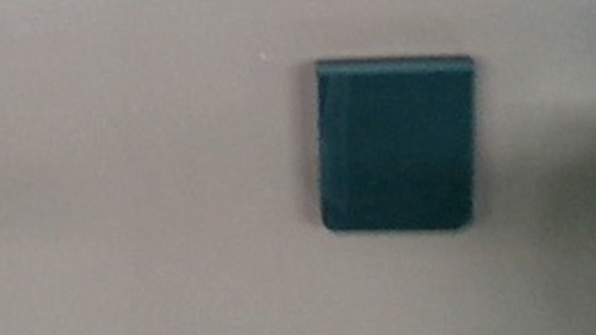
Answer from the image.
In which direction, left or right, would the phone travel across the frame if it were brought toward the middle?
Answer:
Left.
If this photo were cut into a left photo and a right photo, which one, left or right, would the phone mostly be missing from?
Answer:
Left.
